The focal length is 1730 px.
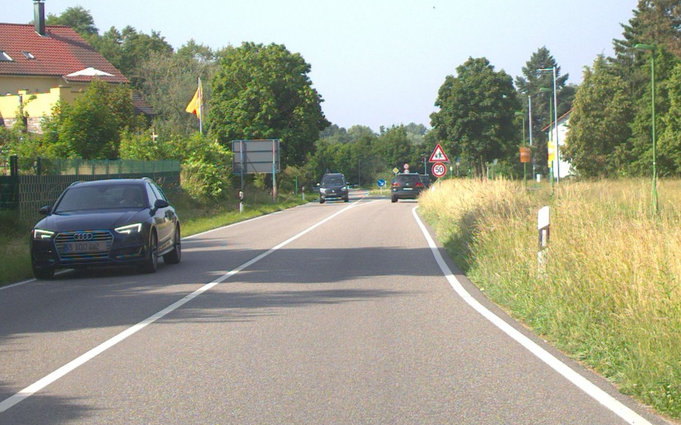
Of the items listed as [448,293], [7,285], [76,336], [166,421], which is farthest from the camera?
[7,285]

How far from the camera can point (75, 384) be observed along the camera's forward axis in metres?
12.0

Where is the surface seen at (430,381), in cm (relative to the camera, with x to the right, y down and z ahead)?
(63, 118, 1212)

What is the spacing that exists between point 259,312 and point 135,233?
829cm

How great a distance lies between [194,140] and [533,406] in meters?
63.3

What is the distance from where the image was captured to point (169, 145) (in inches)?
2830

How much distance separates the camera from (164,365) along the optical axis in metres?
13.1

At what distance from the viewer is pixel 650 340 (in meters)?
12.0

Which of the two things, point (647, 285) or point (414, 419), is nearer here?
point (414, 419)

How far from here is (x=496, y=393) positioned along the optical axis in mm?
11677

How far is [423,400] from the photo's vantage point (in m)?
11.2

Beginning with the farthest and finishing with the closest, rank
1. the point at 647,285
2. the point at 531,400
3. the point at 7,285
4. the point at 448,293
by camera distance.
the point at 7,285
the point at 448,293
the point at 647,285
the point at 531,400

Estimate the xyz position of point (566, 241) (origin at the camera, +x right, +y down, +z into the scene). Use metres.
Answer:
(2.45, 0.31, 18.77)

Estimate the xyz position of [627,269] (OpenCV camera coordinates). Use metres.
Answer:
(2.35, 0.46, 14.18)

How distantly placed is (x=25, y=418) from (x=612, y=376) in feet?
14.3

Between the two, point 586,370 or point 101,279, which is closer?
point 586,370

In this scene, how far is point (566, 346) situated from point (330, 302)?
4.94 meters

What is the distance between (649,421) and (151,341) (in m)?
5.76

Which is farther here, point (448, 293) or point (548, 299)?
point (448, 293)

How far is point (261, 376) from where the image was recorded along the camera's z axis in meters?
12.4

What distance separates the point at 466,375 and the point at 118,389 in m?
2.53

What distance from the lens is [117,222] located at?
25.7 meters

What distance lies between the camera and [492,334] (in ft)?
50.8
